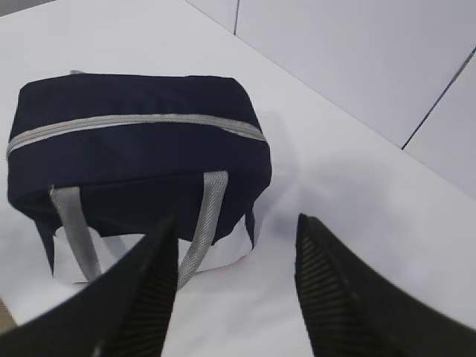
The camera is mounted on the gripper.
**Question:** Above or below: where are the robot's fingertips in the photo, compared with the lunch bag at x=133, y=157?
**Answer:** Below.

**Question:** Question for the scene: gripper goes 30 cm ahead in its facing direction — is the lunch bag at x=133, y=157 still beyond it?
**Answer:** No.

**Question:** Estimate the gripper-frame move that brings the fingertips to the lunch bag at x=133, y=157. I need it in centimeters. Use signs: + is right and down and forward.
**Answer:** -7, 4, 16

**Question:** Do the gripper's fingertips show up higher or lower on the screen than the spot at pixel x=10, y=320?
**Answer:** Higher.

